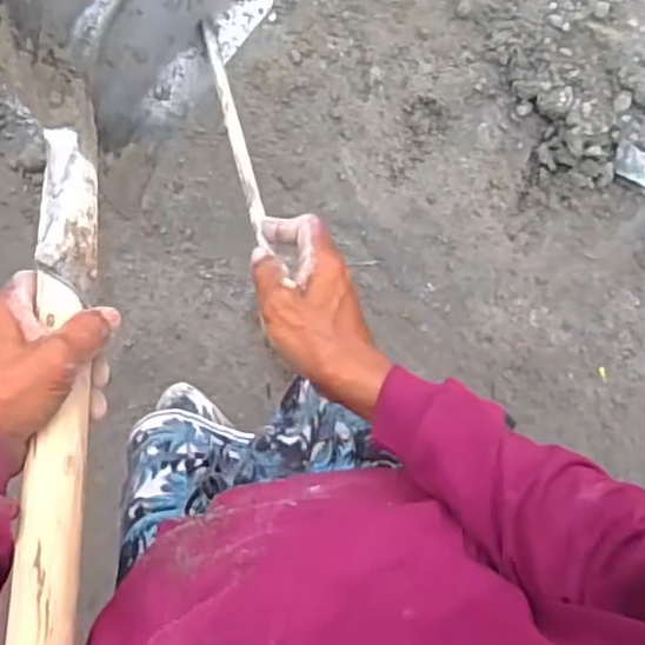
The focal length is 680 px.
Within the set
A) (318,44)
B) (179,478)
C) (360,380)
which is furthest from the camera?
(318,44)

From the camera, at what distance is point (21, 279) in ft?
1.408

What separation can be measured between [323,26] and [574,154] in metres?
0.543

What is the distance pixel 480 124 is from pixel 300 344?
39.83 inches

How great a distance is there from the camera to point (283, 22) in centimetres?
125.7

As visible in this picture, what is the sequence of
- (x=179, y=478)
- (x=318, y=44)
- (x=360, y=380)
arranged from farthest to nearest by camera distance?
(x=318, y=44), (x=179, y=478), (x=360, y=380)

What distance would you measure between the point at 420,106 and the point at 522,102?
19.2cm

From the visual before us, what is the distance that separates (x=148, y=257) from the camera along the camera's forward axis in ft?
4.281

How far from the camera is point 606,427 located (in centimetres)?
136.5

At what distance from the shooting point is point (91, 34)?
0.525 metres

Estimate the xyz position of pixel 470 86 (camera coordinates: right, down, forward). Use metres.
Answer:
(0.279, -0.445, 1.274)

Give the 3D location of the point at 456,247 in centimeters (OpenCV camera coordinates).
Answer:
(26.4, -14.7, 133.3)

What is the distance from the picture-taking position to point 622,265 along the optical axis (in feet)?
4.393

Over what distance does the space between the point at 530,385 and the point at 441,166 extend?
469mm

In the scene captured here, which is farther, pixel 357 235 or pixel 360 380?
pixel 357 235

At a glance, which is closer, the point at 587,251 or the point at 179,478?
the point at 179,478

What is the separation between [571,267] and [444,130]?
14.68 inches

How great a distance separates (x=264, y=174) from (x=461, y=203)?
390 mm

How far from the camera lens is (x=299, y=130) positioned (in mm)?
1281

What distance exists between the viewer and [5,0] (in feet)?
1.475

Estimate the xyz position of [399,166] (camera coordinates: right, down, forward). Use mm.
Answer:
(150, -304, 1315)

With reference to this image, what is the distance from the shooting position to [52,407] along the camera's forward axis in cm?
38.5

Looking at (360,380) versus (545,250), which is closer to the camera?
(360,380)
